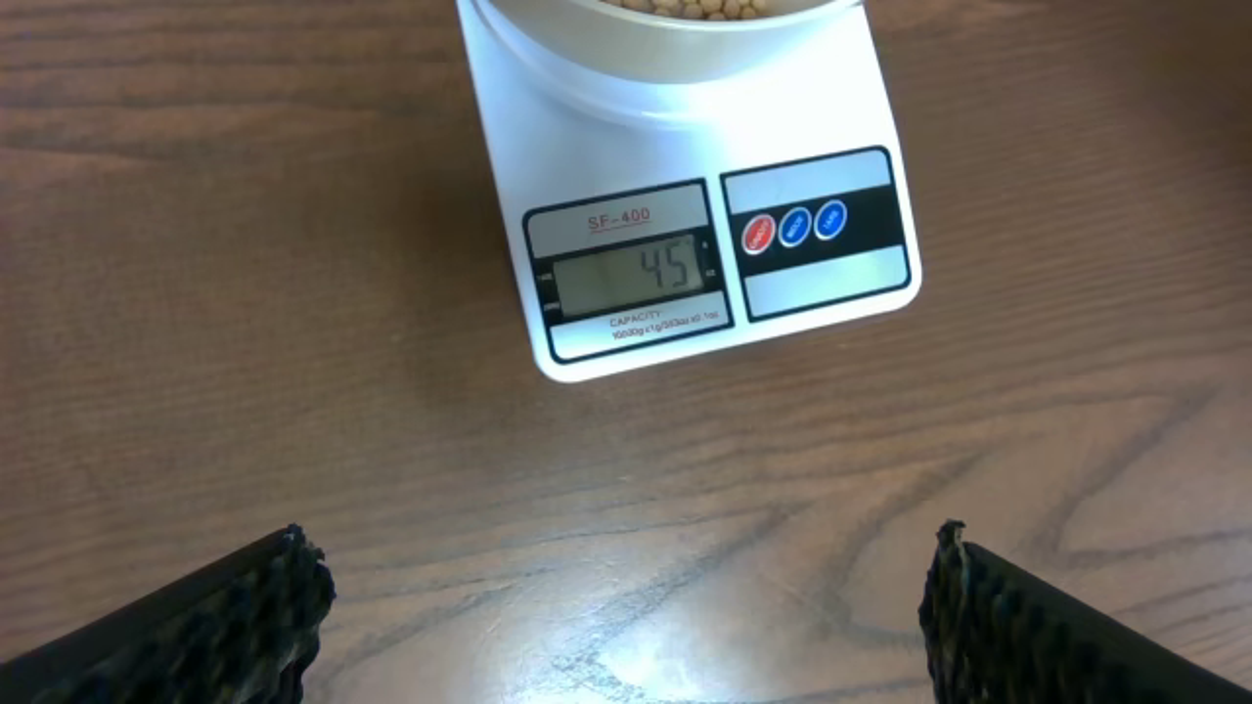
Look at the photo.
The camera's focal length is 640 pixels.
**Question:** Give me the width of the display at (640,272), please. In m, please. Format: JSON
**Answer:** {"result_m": 0.020}

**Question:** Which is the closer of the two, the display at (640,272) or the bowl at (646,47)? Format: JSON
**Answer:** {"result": "bowl"}

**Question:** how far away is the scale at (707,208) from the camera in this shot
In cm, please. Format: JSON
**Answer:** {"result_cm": 23.0}

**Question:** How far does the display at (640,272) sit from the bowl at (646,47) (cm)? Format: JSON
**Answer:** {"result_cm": 8.0}

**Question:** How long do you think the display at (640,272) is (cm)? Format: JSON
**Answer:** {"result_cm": 5.1}

